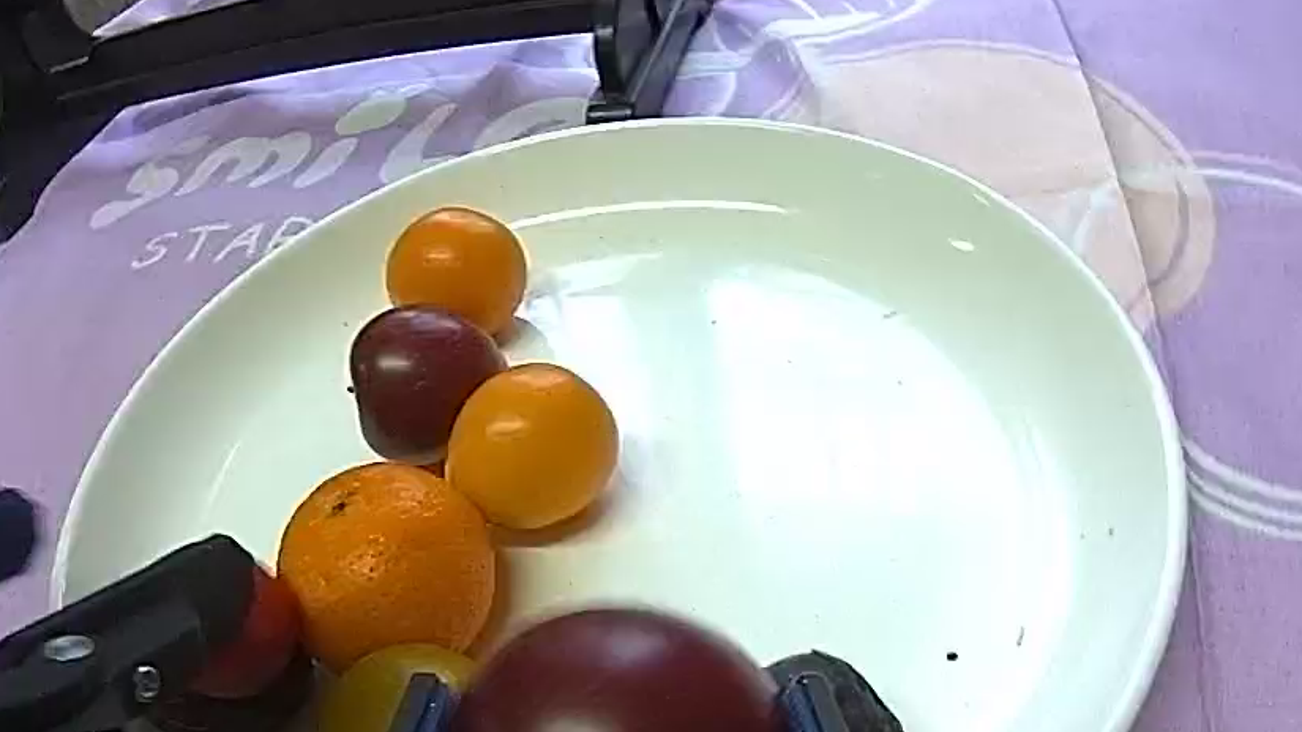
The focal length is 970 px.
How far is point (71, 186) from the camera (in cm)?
43.6
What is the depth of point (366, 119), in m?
0.39
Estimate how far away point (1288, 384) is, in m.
0.20
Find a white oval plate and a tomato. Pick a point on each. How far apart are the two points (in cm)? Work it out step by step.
White oval plate: pixel (897, 429), depth ≈ 22.0 cm
Tomato: pixel (537, 444), depth ≈ 20.1 cm
Gap across the image ≈ 8.2 cm
Depth gap = 22.0 − 20.1 = 1.9 cm
Total distance = √(gap across the image² + depth gap²) = √(8.2² + 1.9²) = 8.4 cm
